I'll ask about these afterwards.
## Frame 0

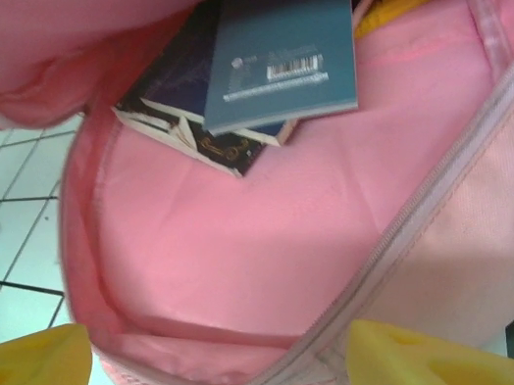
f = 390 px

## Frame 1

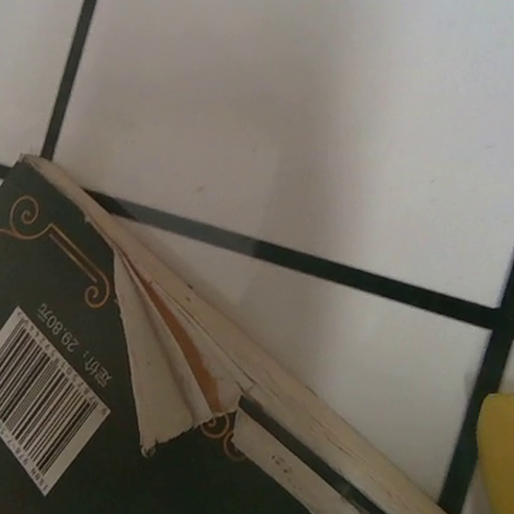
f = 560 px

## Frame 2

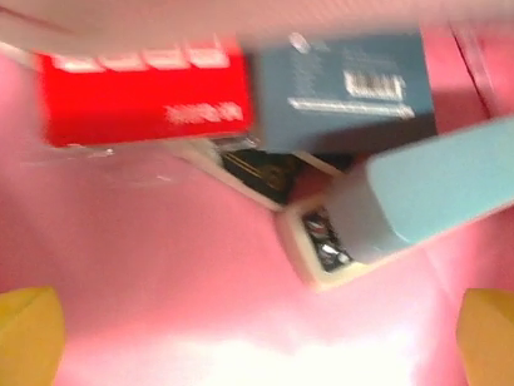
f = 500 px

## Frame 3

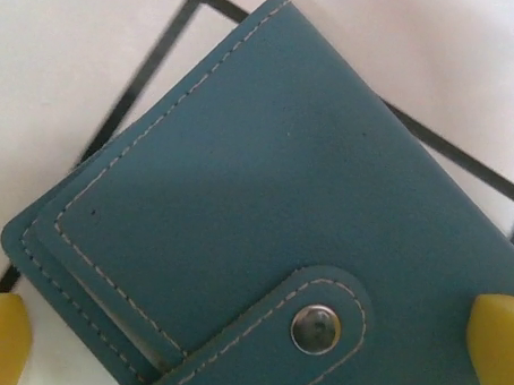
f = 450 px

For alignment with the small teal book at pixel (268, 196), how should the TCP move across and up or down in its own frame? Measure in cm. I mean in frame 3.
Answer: 0.4 right, 2.4 up
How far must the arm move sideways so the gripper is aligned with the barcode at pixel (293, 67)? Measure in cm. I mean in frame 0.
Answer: 4.6 right
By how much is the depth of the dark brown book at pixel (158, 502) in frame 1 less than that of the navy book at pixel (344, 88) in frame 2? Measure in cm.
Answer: 11.6
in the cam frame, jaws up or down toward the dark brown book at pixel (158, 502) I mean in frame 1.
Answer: down
